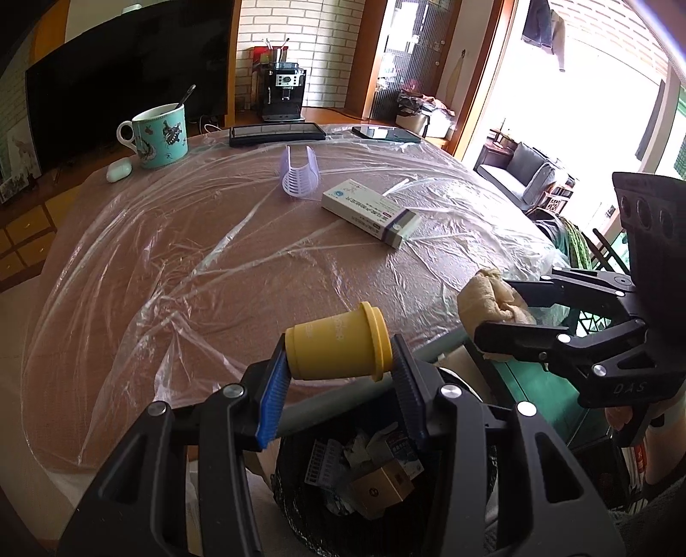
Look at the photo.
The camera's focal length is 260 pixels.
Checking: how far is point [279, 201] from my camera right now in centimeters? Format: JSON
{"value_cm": 26.5}

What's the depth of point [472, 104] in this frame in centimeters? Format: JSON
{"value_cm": 127.4}

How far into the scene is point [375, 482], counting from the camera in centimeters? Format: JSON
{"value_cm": 25.8}

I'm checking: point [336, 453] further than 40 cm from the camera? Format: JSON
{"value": false}

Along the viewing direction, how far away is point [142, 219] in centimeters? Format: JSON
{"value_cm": 21.8}

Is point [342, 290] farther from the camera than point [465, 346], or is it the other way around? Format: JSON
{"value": "point [342, 290]"}

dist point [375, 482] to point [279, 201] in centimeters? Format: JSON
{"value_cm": 35.5}

